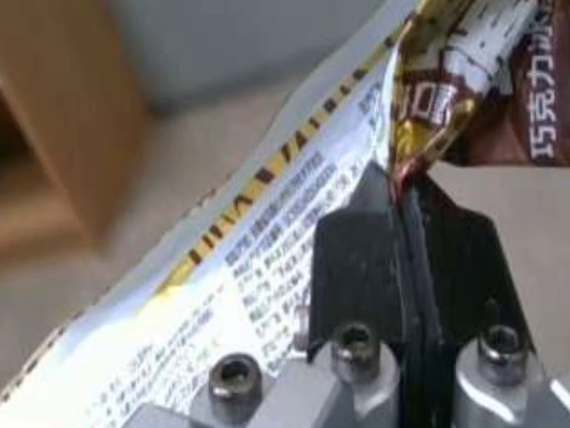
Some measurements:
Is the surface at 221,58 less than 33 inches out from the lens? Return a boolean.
False
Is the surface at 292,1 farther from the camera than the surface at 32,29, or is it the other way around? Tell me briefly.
The surface at 292,1, by depth.
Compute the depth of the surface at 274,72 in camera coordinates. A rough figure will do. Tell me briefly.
It's about 47 inches away.
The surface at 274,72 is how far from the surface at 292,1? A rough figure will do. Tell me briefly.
I'd say 5 inches.
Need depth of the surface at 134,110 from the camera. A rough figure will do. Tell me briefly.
That's 46 inches.
